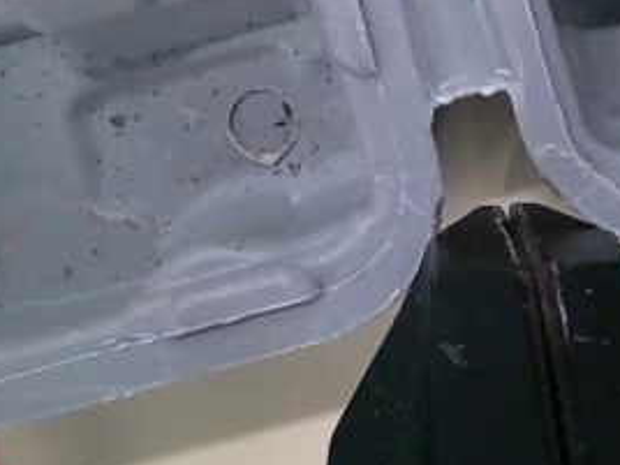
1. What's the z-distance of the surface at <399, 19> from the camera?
9.1 cm
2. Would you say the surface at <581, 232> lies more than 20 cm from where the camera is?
no
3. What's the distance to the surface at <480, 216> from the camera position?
9.7 cm
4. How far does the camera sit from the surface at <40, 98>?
10.9 cm
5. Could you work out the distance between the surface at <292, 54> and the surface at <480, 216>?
2.8 cm
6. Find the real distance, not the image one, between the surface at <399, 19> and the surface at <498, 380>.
4.1 cm
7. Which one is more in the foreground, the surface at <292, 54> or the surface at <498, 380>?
the surface at <498, 380>
